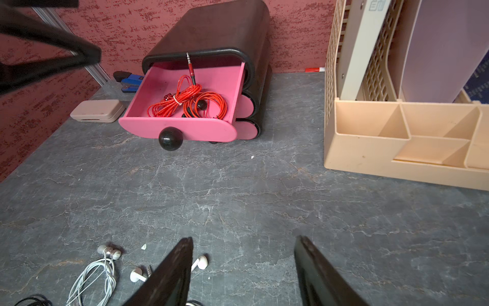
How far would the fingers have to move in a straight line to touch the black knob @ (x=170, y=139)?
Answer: It's 6.6 inches.
